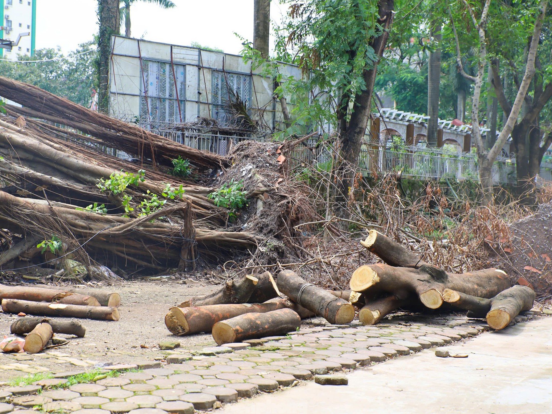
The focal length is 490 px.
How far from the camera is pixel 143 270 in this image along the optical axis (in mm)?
8844

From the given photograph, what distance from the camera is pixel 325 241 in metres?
7.77

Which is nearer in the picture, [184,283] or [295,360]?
[295,360]

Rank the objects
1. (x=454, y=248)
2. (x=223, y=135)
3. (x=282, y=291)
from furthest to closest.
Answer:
1. (x=223, y=135)
2. (x=454, y=248)
3. (x=282, y=291)

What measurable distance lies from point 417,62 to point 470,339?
111ft

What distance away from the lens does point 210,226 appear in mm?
9282

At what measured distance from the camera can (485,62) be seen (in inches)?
565

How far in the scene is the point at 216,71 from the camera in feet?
54.9

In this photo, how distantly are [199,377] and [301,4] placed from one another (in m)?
10.6

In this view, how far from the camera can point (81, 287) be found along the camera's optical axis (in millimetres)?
6947

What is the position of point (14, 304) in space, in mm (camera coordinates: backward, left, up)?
(-4969, 2706, -1010)

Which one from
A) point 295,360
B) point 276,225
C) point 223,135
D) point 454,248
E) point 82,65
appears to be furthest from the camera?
point 82,65

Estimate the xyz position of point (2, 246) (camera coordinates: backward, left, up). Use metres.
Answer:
(-7.78, 4.43, -0.64)

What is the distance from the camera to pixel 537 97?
19024mm

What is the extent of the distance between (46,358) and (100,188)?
215 inches

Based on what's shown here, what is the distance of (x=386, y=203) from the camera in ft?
24.5

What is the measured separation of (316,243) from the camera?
7.64 m

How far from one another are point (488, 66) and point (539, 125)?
19.2ft

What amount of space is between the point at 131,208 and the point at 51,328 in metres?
4.39

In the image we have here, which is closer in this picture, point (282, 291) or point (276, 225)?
point (282, 291)

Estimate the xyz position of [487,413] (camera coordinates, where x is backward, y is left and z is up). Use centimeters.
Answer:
(-269, -116, -113)

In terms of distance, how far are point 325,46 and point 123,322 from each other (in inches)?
320

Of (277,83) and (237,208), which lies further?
(277,83)
